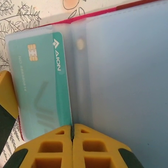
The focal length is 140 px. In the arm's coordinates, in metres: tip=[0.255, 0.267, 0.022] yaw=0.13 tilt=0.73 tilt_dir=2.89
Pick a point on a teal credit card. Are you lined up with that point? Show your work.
Teal credit card: at (40, 91)
Spot straight below the gripper: (81, 126)
Error right in the image ≈ -0.027 m
Error up in the image ≈ 0.023 m
Image right, in the arm's axes = (cos(yaw), sin(yaw)) = (cos(0.13), sin(0.13)) = (0.992, 0.130)
Image up, in the arm's axes = (-sin(yaw), cos(yaw)) = (-0.130, 0.992)
Move = error right * image right + error up * image up = -0.027 * (0.992, 0.130) + 0.023 * (-0.130, 0.992) = (-0.030, 0.019) m
Target = tip + move = (0.255, 0.267) + (-0.030, 0.019) = (0.225, 0.286) m
Distance to move = sqrt((-0.030)^2 + 0.019^2) = 0.036 m
Lined up (within 0.02 m)? 0.036 >= 0.02, so no
